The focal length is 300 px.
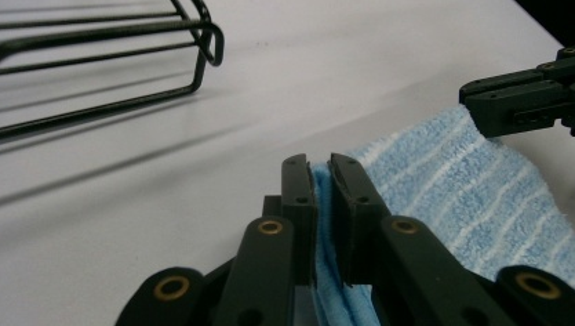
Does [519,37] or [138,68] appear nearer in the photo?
[138,68]

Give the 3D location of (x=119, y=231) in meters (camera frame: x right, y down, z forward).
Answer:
(-0.061, 0.025, 0.109)

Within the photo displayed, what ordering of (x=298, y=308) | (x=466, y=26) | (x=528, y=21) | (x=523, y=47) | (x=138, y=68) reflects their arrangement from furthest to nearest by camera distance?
1. (x=528, y=21)
2. (x=523, y=47)
3. (x=466, y=26)
4. (x=138, y=68)
5. (x=298, y=308)

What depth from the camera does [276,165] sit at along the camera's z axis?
0.146 m

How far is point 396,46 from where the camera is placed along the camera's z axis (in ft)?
0.786

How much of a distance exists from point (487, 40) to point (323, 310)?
343 mm

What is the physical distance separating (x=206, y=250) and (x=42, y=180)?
0.212 ft

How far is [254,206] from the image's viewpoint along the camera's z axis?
0.430 feet

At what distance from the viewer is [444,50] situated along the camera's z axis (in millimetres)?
266

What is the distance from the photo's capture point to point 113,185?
0.379 feet

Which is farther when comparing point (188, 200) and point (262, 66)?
point (262, 66)

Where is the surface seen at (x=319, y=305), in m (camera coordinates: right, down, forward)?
(0.009, 0.042, 0.089)

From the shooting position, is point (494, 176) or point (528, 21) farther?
point (528, 21)

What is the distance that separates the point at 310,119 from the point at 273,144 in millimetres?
30

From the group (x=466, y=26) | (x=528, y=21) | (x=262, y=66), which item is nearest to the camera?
(x=262, y=66)

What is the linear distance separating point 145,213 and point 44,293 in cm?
3.7

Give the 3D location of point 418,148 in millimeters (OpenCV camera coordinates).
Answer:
(67, -7, 152)

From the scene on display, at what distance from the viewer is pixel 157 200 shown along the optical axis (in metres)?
0.118

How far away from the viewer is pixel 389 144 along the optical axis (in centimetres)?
14.6

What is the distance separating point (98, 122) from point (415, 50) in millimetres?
235

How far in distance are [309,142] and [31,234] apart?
0.393 feet

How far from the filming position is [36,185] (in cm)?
10.7

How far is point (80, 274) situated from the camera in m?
0.099
